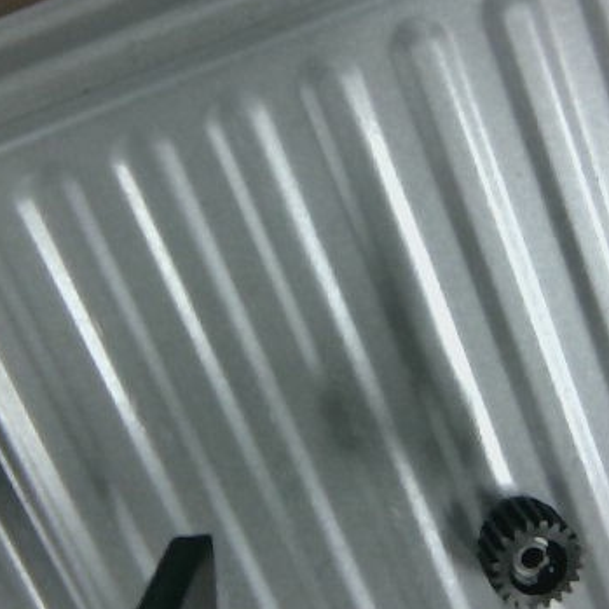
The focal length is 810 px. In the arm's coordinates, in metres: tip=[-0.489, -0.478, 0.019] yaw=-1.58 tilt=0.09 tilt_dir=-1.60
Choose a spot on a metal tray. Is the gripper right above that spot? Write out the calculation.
Metal tray: at (159, 372)
Spot straight below the gripper: (413, 500)
Offset right in the image: about -0.055 m
Offset up in the image: about 0.034 m
Image right, in the arm's axes = (cos(yaw), sin(yaw)) = (cos(-1.58), sin(-1.58)) = (-0.009, -1.000)
Image up, in the arm's axes = (-sin(yaw), cos(yaw)) = (1.000, -0.009)
Move = offset right * image right + offset up * image up = -0.055 * (-0.009, -1.000) + 0.034 * (1.000, -0.009) = (0.034, 0.055) m
Target = tip + move = (-0.489, -0.478) + (0.034, 0.055) = (-0.455, -0.423) m
Length of the move = sqrt(0.034^2 + 0.055^2) = 0.065 m
Lined up (within 0.02 m)? 0.065 >= 0.02, so no
